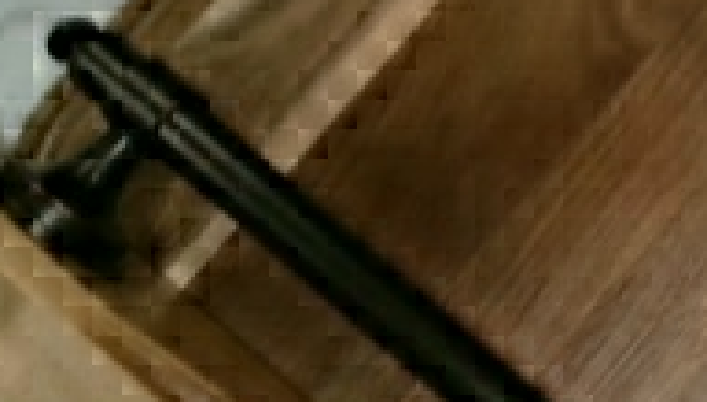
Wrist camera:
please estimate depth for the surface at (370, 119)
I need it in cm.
The camera is 42.3 cm from the surface at (370, 119).
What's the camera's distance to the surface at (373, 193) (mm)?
I'd estimate 419 mm.
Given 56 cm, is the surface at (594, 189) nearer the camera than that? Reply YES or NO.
YES
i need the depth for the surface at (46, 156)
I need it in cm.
It's 43.5 cm away.
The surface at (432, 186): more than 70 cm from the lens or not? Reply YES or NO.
NO
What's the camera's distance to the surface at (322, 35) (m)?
Close to 0.431 m.
